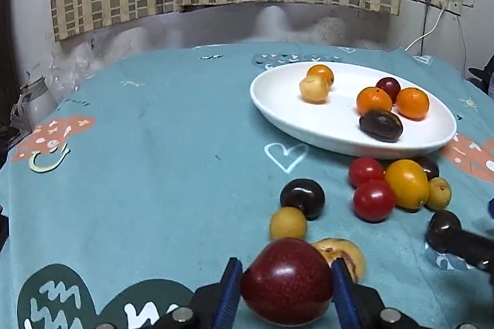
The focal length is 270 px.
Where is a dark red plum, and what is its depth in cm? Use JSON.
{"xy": [286, 287], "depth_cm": 10.1}
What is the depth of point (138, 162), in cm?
23.3
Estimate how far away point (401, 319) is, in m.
0.072
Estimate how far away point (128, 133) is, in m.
0.269
